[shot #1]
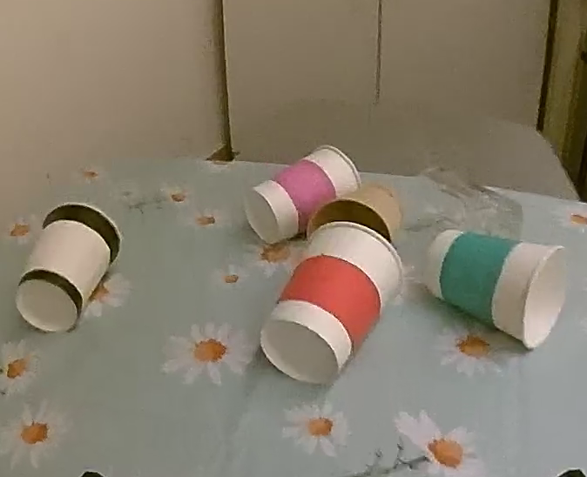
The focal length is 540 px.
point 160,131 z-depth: 57 inches
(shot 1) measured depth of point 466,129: 37 inches
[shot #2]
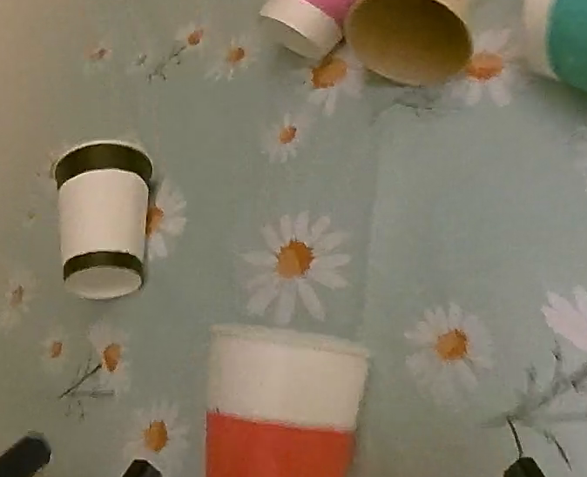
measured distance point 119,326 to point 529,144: 11 inches
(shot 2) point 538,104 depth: 10 inches
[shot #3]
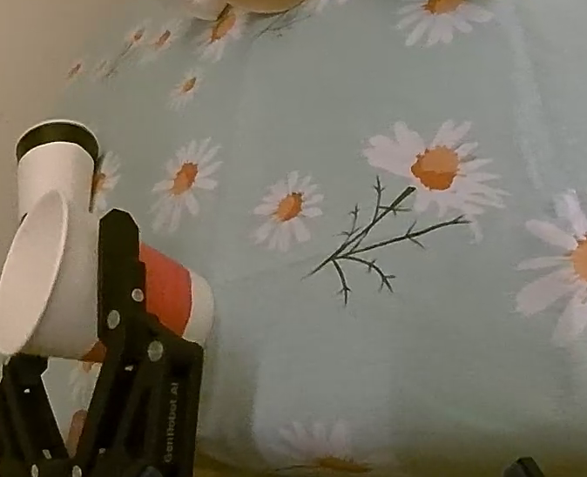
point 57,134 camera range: 16 inches
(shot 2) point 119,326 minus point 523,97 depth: 4 inches
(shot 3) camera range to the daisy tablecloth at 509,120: 7 inches
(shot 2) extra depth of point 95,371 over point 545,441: 6 inches
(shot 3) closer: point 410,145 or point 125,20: point 410,145
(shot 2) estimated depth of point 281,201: 13 inches
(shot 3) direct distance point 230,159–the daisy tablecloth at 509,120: 6 inches
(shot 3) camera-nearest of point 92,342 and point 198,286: point 92,342
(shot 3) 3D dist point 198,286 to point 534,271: 6 inches
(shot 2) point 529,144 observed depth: 10 inches
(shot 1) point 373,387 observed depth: 13 inches
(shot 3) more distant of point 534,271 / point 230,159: point 230,159
